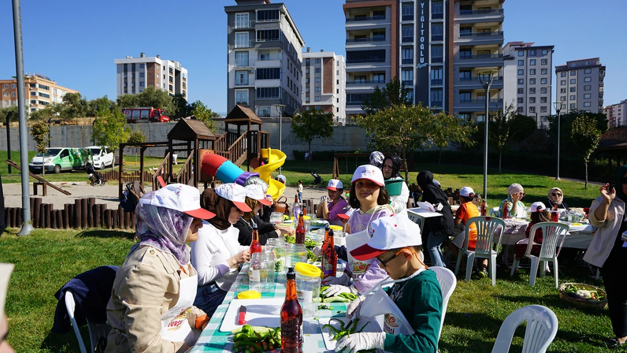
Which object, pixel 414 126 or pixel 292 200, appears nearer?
pixel 292 200

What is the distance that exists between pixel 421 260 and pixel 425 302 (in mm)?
324

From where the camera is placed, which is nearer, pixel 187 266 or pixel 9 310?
pixel 187 266

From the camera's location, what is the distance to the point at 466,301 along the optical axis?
629 centimetres

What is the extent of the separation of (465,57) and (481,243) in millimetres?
52808

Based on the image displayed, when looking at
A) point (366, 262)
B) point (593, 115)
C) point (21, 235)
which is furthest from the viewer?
point (593, 115)

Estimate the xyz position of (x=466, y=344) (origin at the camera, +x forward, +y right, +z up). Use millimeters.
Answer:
(4781, 1795, -1971)

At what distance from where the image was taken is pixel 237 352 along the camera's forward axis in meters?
2.29

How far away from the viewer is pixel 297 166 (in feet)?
118

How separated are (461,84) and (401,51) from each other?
9266 mm

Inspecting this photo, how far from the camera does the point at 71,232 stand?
10.8 metres

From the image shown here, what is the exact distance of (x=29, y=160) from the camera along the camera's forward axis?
35219mm

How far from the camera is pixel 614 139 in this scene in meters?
45.6

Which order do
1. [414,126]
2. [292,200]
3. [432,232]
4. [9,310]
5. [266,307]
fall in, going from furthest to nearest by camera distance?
[414,126], [292,200], [432,232], [9,310], [266,307]

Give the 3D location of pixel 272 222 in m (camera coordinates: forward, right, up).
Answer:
(7.12, -0.72, -0.80)

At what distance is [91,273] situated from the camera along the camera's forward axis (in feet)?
9.75

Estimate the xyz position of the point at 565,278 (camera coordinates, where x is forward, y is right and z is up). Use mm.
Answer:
(7555, 4682, -1887)

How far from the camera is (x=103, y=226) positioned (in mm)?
11469

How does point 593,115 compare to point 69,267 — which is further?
point 593,115

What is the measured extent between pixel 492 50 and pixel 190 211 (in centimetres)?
5987

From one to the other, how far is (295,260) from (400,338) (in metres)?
1.81

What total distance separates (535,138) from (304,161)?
2428 centimetres

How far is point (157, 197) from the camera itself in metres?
2.79
